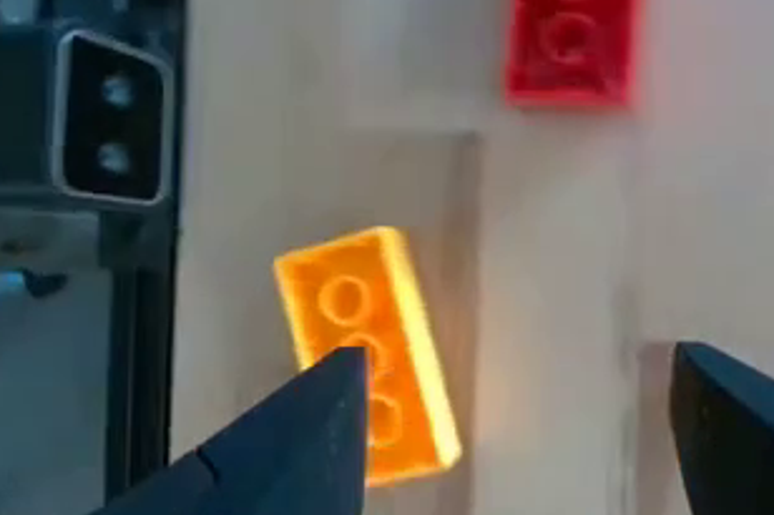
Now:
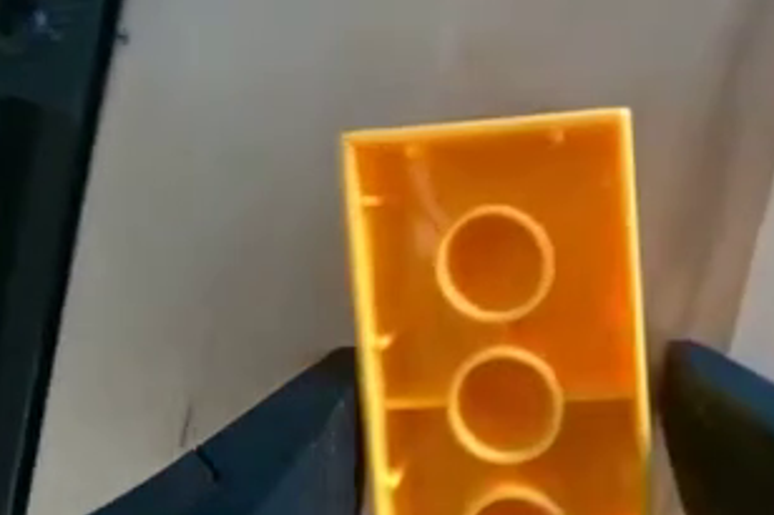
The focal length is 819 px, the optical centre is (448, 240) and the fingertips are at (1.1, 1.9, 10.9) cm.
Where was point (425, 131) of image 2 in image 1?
[310, 249]
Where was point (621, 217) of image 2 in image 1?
[392, 289]
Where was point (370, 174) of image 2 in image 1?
[293, 271]
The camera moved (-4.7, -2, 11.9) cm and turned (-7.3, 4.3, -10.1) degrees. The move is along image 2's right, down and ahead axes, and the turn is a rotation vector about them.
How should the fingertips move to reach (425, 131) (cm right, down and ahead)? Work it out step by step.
Same point in image 1: (310, 249)
Lens distortion: small
With the camera's turn undone = (310, 249) rotated by (7.3, -4.3, 10.1) degrees = (254, 113)
Disparity in x = 254 - 425 = -171 px
Pixels from centre = 254 - 448 = -194 px
Depth = (focal length · move right - pixels from centre · move ahead) / disparity = (819 · (-4.7) - (-194) · 11.9) / (-171) = (-3849.3 - (-2308.6)) / (-171) = -1540.7 / (-171) = 9.0 cm
Right of the camera = (x - centre x) · depth / focal length = (425 - 448) · 9.0 / 819 = -0.3 cm
Down from the camera = (y - centre y) · depth / focal length = (131 - 240) · 9.0 / 819 = -1.2 cm
From the fingertips = (right, down, depth) - fingertips = (-0.3, -1.2, 9.0) - (1.1, 1.9, 10.9) = (-1.4, -3.1, -1.9) cm
Would closing now pinch that exact spot? no
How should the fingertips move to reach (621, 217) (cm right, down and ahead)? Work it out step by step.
Same point in image 1: (392, 289)
Lens distortion: small
With the camera's turn undone = (392, 289) rotated by (7.3, -4.3, 10.1) degrees = (331, 169)
Disparity in x = 331 - 621 = -290 px
Pixels from centre = 331 - 448 = -117 px
Depth = (focal length · move right - pixels from centre · move ahead) / disparity = (819 · (-4.7) - (-117) · 11.9) / (-290) = (-3849.3 - (-1392.3)) / (-290) = -2457 / (-290) = 8.5 cm
Right of the camera = (x - centre x) · depth / focal length = (621 - 448) · 8.5 / 819 = 1.8 cm
Down from the camera = (y - centre y) · depth / focal length = (217 - 240) · 8.5 / 819 = -0.2 cm
From the fingertips = (right, down, depth) - fingertips = (1.8, -0.2, 8.5) - (1.1, 1.9, 10.9) = (0.7, -2.1, -2.4) cm
Would closing now pinch that exact spot? no
